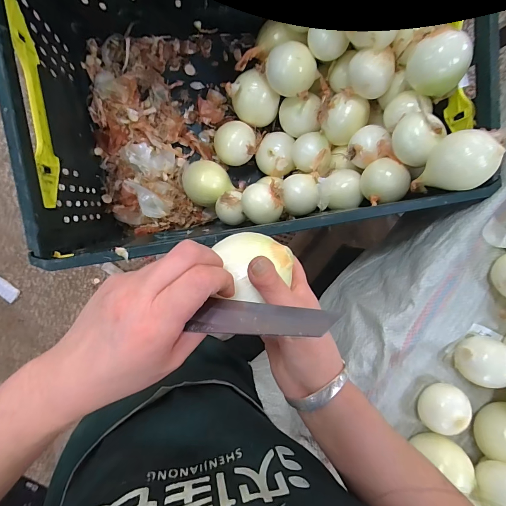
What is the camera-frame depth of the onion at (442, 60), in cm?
43.1
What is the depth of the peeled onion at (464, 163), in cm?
40.4
